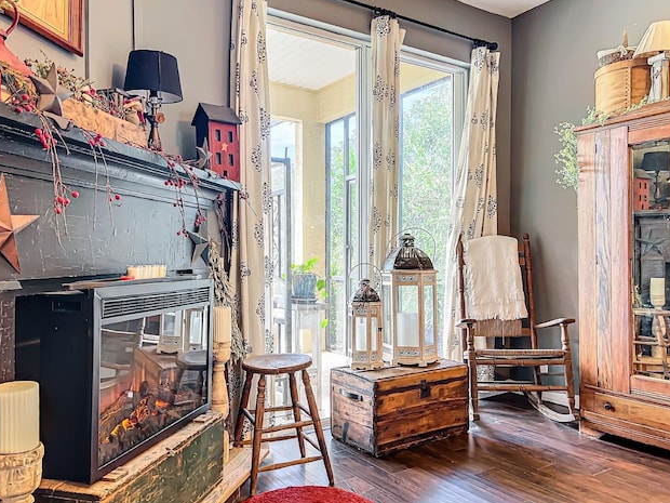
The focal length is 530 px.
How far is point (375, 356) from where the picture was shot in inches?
116

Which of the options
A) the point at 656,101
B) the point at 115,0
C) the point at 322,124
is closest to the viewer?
the point at 115,0

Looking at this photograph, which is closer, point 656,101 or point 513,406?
point 656,101

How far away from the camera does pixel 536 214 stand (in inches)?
155

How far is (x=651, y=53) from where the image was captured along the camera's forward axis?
2.94 m

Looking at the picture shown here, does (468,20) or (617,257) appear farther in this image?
(468,20)

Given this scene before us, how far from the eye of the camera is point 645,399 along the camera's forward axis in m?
2.82

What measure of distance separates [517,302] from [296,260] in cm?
160

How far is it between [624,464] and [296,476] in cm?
165

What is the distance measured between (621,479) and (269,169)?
232cm

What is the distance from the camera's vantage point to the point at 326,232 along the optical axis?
3439 mm

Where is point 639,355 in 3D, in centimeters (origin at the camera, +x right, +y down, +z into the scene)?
(167, 57, 289)

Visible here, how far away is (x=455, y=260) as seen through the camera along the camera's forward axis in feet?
12.3

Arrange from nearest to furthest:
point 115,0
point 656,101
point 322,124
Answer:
point 115,0, point 656,101, point 322,124

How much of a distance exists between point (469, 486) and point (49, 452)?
1.77m

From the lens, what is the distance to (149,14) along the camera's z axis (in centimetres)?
246

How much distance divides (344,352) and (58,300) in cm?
218

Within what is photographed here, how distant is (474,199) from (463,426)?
1599mm

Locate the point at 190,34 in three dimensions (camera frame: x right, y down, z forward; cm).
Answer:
(-72, -109, 263)

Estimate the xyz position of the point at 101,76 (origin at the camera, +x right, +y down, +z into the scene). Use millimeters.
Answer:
(-924, -691, 2076)

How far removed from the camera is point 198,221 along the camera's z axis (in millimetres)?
2436

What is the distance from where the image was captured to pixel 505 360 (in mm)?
3368
